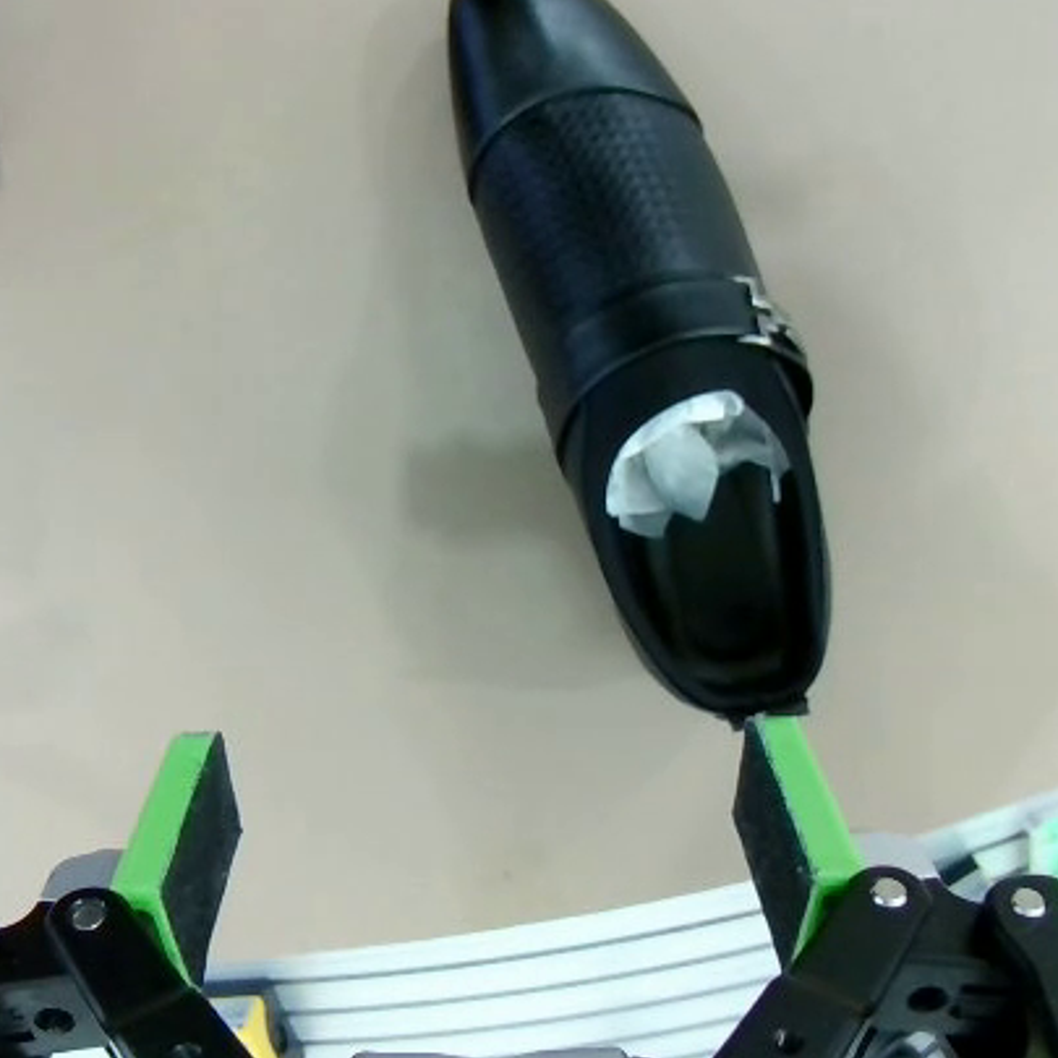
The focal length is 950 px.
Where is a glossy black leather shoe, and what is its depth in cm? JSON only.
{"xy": [672, 377], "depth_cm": 25.8}
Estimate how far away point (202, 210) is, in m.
0.352
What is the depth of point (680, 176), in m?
0.290
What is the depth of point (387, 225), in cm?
34.7
